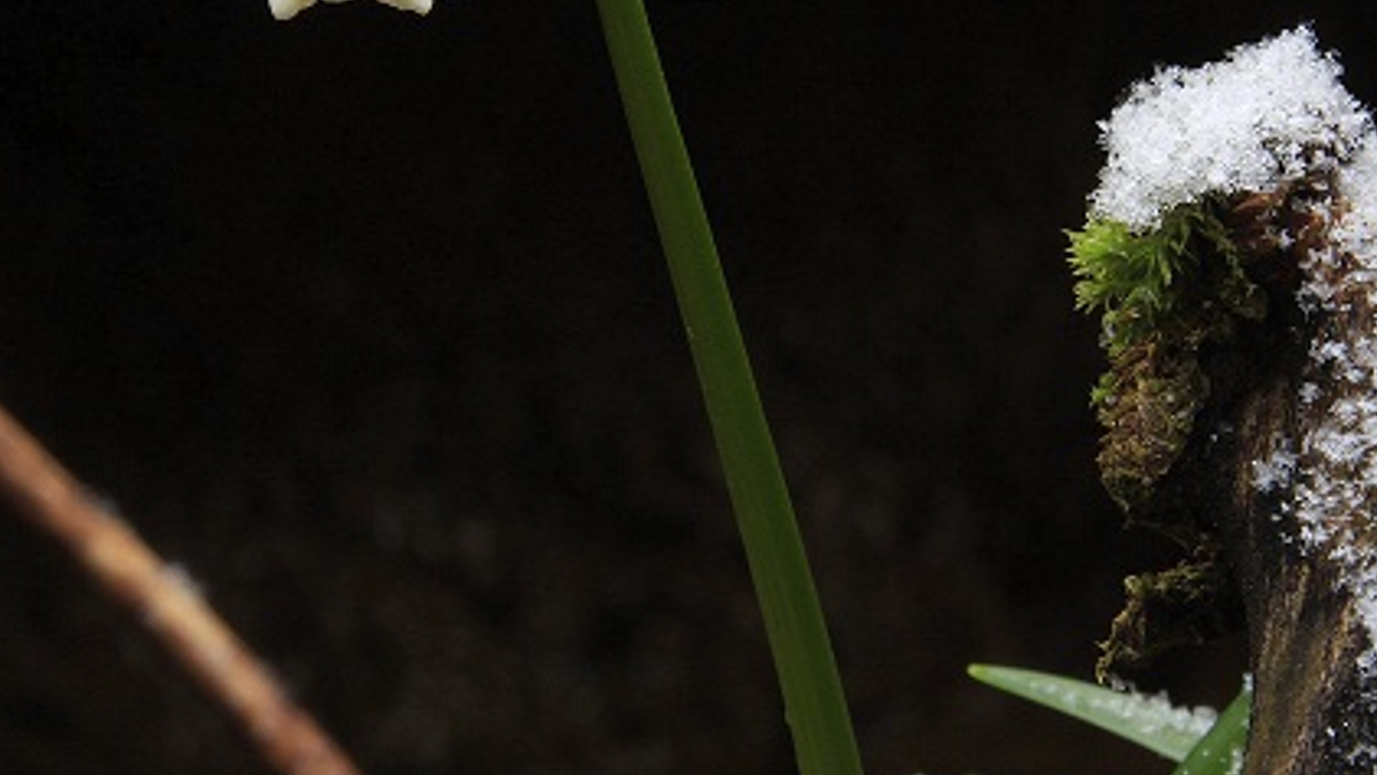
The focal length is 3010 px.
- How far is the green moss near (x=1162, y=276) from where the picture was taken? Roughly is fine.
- Approx. 21cm
